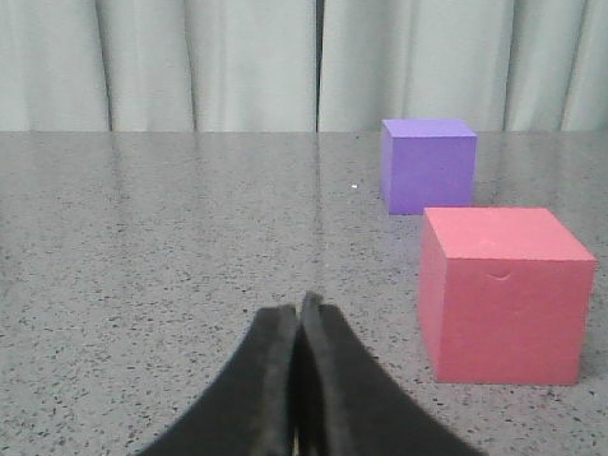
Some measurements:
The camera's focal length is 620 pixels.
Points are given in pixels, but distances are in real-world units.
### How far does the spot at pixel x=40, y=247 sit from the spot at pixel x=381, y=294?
0.233 meters

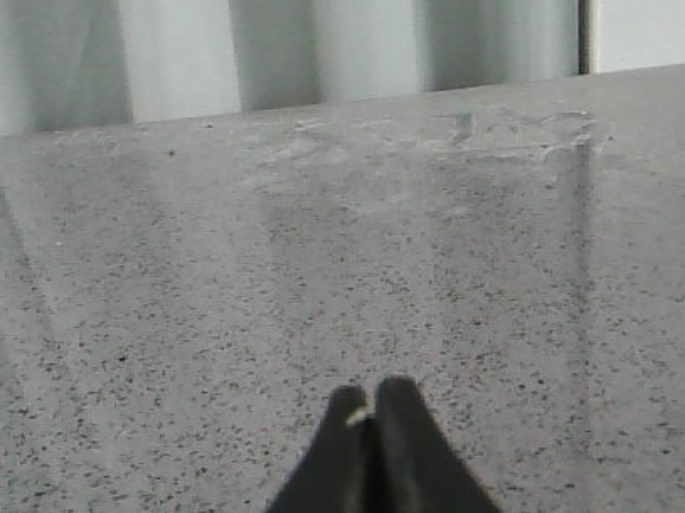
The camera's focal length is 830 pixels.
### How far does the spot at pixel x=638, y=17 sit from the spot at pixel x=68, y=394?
0.569 meters

